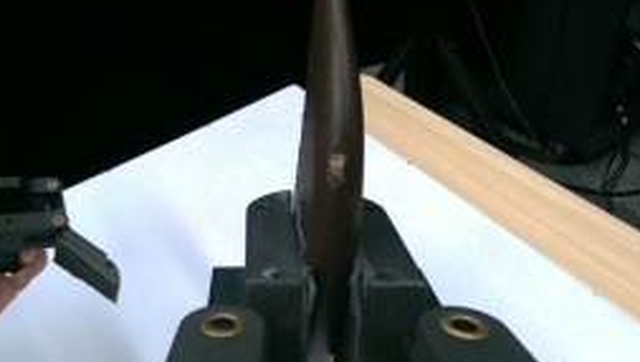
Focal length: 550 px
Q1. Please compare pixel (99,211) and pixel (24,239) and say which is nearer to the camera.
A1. Pixel (24,239)

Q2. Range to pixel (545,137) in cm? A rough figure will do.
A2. About 154cm

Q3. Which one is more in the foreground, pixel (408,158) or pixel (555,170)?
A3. Pixel (408,158)

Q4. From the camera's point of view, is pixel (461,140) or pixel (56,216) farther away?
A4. Pixel (461,140)

